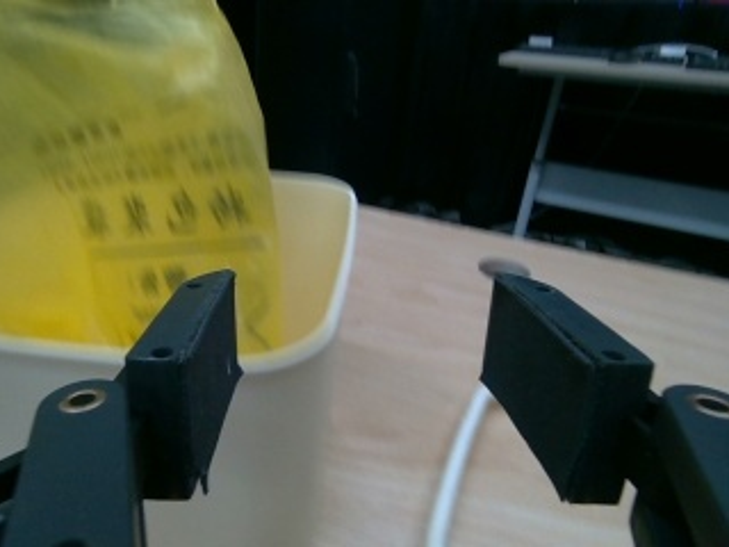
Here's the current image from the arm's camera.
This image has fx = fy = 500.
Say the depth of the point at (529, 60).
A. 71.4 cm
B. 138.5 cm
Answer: B. 138.5 cm
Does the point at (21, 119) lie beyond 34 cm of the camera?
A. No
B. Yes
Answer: A. No
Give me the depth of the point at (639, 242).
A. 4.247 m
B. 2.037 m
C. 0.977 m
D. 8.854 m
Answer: B. 2.037 m
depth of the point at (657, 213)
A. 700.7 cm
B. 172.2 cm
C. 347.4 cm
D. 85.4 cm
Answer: B. 172.2 cm
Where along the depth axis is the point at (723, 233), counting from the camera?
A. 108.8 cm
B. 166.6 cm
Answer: B. 166.6 cm
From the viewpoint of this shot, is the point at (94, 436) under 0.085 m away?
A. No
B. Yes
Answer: B. Yes
